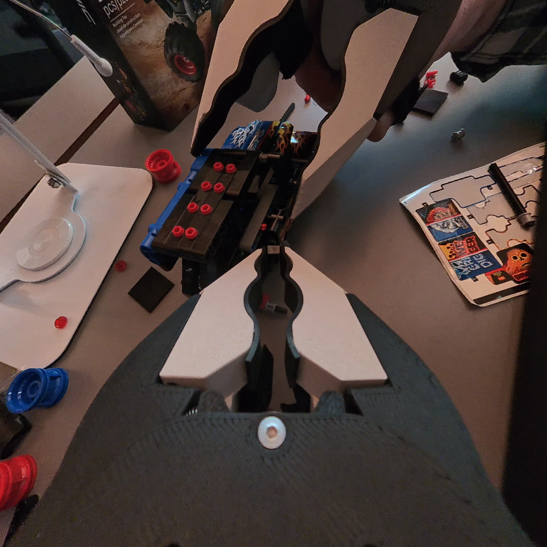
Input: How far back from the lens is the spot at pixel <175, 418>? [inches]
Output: 2.2 inches.
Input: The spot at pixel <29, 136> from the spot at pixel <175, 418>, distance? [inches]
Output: 20.1 inches.
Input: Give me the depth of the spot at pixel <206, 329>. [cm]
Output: 7.9 centimetres.
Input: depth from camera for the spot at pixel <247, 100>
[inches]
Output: 6.1 inches.
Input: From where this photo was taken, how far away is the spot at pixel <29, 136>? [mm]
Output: 346 millimetres.
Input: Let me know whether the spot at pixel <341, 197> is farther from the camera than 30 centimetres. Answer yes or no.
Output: No.
